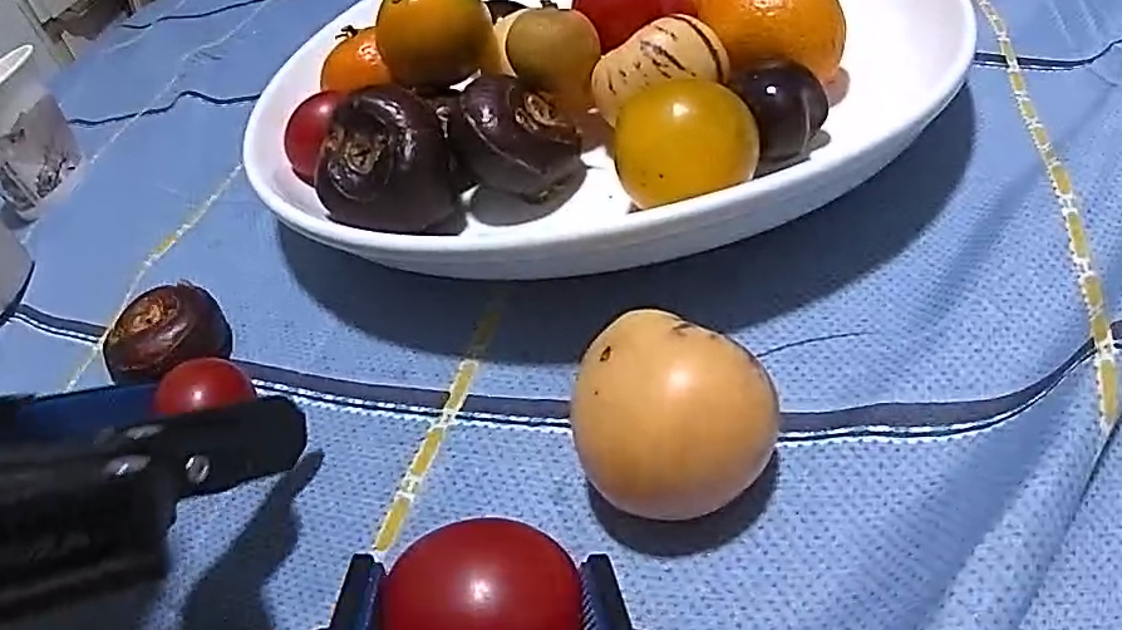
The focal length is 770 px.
Interpolating halfway from the red tomato located at 481,606 toward the pale round fruit located at 669,408, is the new point to the right or left of where you started?
right
Which side of the pale round fruit located at 669,408 needs a block so the red tomato located at 481,606 can't slide sideways into it, left or right, from the camera's view?
left
After a quarter turn clockwise of the image, which of the pale round fruit located at 669,408 or the red tomato located at 481,606 lies closer to the right edge?
the pale round fruit
Is a leftward sweep from the image centre the one that risks meeting the plate located at 906,63?
no
